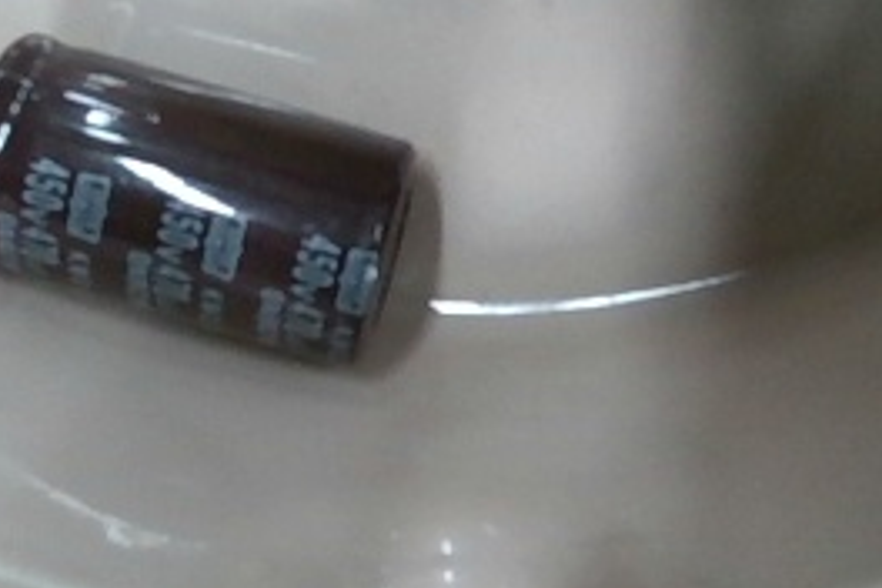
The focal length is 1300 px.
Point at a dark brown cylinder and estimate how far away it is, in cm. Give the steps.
Position in the image: (228, 215)
Endpoints: (146, 307), (210, 89)
Size in pixels = √((210 − 146)² + (307 − 89)²) = 227 px
True size ≈ 3.2 cm
Distance = focal length × true size / size in pixels = 1300 × 3.2 / 227 = 18.3 cm
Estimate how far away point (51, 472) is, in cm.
17.0
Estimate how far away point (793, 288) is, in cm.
19.8
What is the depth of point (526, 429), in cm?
18.6
